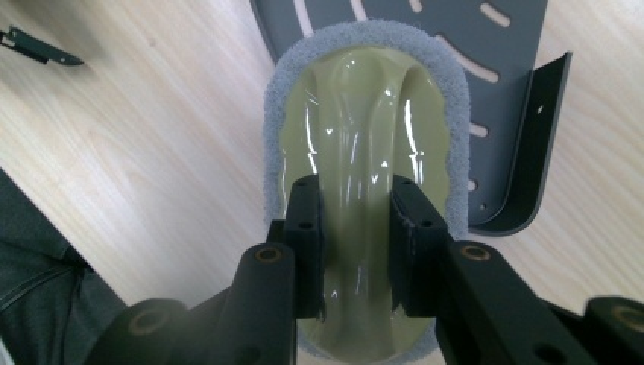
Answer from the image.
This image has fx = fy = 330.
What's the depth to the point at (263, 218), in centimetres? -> Roughly 25.0 centimetres.
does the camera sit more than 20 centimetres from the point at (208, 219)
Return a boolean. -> True
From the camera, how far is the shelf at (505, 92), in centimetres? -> Looks like 23.9 centimetres.
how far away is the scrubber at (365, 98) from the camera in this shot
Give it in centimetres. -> I'd say 8.8 centimetres.
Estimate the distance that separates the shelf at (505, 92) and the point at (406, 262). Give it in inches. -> Around 8.4 inches.
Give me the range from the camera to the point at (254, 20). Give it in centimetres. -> Roughly 24.2 centimetres.
